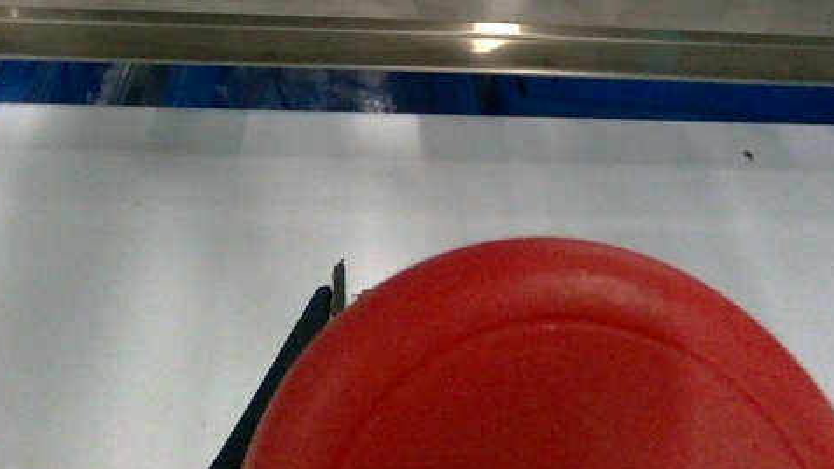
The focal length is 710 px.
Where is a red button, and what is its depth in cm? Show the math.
Location: (562, 422)
Edge pixels: (271, 399), (827, 399)
Apparent size = 827 - 271 = 556 px
Physical size ≈ 5.4 cm
Depth = focal length * physical size / apparent size = 710 * 5.4 / 556 = 6.9 cm
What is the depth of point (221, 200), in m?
0.390
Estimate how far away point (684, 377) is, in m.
0.065
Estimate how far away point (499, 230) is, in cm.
38.8
